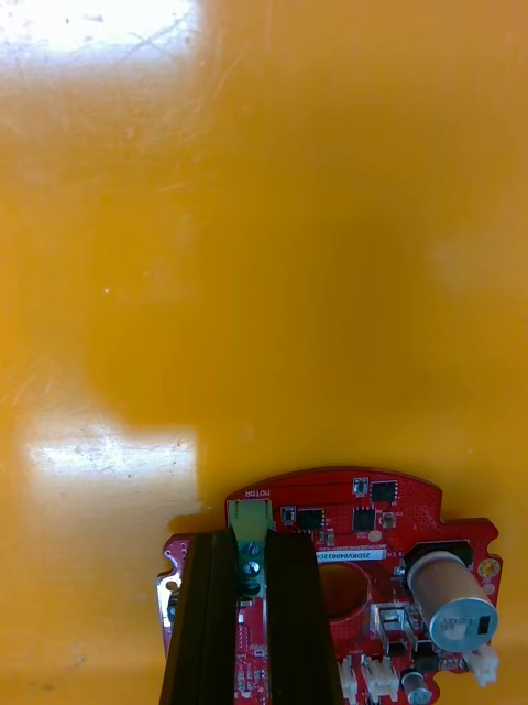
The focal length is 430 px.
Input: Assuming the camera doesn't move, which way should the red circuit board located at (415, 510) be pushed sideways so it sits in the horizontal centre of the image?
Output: left
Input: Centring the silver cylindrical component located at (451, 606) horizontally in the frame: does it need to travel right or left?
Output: left
